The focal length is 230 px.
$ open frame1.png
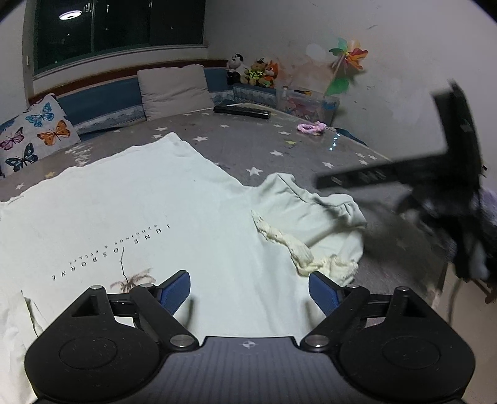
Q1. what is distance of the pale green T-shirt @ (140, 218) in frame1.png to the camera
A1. Approximately 9.7 inches.

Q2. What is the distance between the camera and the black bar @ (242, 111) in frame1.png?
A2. Approximately 23.4 inches.

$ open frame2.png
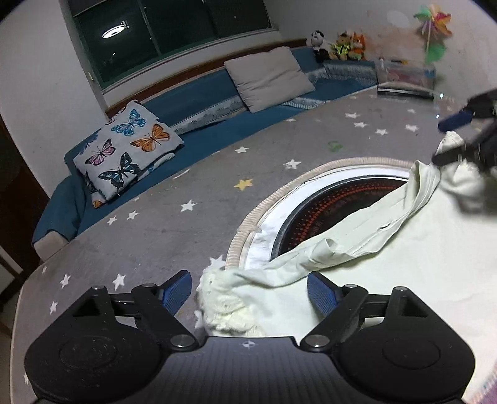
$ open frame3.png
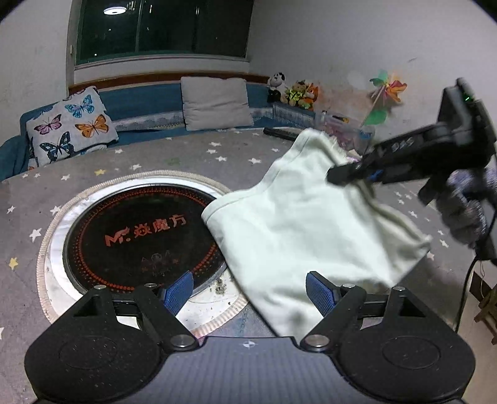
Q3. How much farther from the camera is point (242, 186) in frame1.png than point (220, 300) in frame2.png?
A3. 5.3 inches.

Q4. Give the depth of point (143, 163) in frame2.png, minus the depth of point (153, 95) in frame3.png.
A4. -12.5 inches.

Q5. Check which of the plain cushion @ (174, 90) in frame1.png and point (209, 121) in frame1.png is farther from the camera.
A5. The plain cushion @ (174, 90) in frame1.png.

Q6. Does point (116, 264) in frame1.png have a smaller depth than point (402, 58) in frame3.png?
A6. Yes.

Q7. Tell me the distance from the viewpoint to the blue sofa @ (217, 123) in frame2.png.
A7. Approximately 62.0 inches.

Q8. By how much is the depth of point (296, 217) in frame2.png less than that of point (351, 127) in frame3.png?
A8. 45.5 inches.

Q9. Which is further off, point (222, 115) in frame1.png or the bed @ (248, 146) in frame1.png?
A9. Point (222, 115) in frame1.png.

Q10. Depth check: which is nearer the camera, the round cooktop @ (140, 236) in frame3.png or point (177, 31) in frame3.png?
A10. The round cooktop @ (140, 236) in frame3.png.

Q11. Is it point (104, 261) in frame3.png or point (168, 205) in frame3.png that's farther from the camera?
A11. Point (168, 205) in frame3.png.

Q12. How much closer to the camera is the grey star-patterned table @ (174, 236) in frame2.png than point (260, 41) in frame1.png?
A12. 56.7 inches.

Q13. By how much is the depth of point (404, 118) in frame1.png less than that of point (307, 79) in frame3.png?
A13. 27.9 inches.

